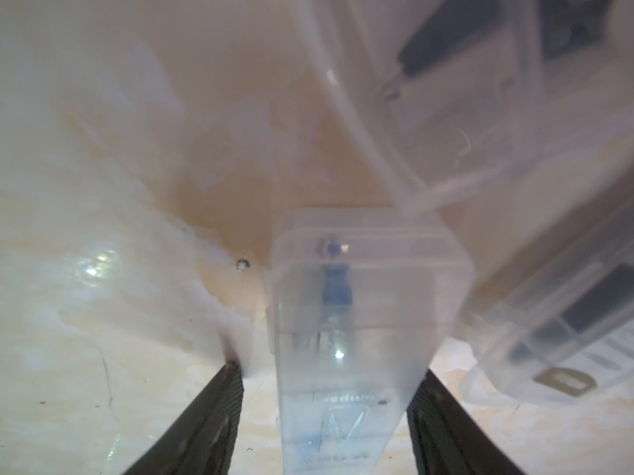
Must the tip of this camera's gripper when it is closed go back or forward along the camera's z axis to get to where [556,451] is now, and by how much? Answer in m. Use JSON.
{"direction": "forward", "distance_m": 0.096}

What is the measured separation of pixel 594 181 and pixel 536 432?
17.8cm

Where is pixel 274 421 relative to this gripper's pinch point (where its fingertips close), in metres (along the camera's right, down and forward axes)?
(-0.021, 0.033, 0.030)

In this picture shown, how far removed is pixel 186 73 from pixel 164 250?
38 millimetres

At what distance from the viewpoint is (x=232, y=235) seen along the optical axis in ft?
0.204

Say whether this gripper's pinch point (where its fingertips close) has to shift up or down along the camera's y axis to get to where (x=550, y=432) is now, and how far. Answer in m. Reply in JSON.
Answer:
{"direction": "down", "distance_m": 0.066}

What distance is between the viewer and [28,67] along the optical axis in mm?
41

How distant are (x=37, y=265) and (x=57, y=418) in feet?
0.278

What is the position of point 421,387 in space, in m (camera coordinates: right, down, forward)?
(0.031, 0.042, 0.080)

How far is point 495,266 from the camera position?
7.4 cm

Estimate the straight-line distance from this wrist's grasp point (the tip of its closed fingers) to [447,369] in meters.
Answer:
0.054

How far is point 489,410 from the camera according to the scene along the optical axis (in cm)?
13.8

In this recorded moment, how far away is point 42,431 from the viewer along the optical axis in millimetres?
115

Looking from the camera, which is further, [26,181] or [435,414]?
[435,414]

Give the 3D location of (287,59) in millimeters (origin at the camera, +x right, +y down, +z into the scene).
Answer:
(-5, -28, 43)

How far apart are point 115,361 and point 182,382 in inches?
0.91

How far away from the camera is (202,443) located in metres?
0.070

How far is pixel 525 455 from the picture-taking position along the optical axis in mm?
192

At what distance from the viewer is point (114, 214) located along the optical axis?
0.058m

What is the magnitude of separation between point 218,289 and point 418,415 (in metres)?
0.072

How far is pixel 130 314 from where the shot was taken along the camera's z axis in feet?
0.251

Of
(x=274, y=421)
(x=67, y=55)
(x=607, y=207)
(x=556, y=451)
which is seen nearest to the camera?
(x=67, y=55)

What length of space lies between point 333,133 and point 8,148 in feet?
0.195

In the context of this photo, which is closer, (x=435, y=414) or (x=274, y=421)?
(x=435, y=414)

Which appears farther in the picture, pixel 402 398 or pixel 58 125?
pixel 402 398

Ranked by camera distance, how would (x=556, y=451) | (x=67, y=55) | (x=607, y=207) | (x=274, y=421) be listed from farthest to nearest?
(x=556, y=451) → (x=274, y=421) → (x=607, y=207) → (x=67, y=55)

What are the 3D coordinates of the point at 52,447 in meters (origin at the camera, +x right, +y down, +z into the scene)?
(-0.120, 0.089, 0.125)
